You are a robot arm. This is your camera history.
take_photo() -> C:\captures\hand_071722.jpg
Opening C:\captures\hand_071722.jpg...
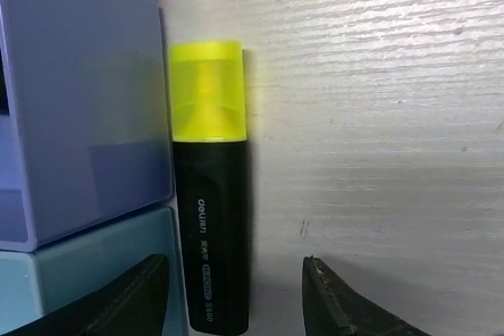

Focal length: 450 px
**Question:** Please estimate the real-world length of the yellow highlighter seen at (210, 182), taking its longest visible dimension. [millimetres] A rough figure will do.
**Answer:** 104

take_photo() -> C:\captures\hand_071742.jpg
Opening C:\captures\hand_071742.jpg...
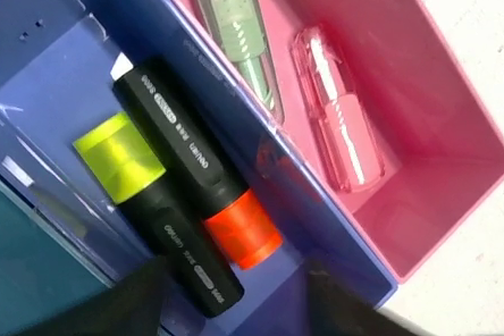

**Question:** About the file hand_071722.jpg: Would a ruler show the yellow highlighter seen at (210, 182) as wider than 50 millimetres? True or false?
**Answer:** False

